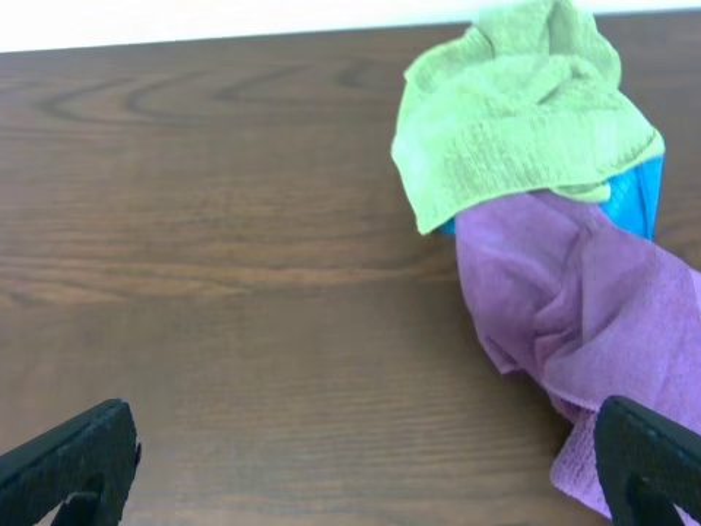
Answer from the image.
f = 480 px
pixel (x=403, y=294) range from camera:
38.8 centimetres
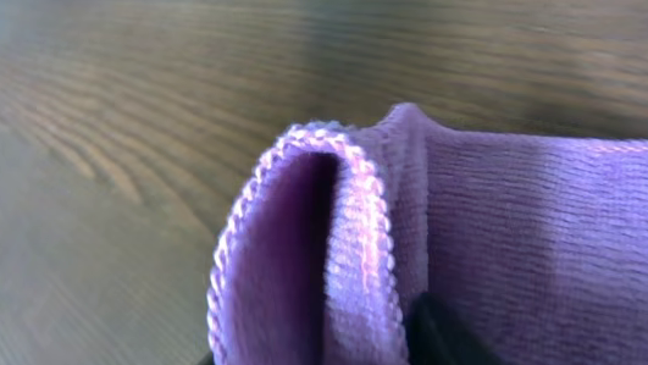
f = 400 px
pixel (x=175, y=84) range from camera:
26.5 centimetres
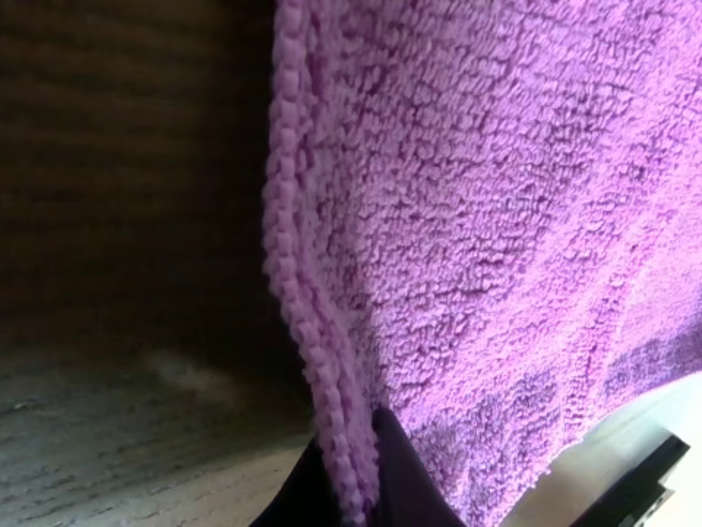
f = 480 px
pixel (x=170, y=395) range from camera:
7.0 centimetres
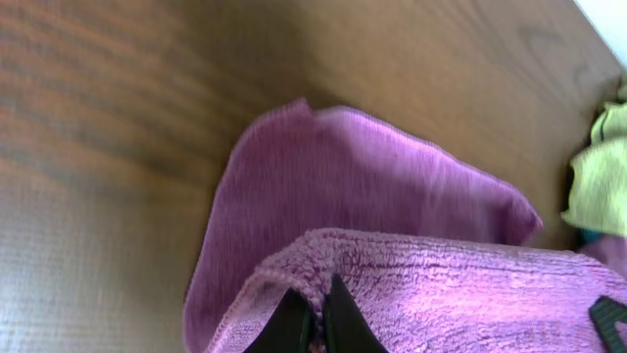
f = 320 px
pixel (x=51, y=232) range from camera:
12.5 centimetres
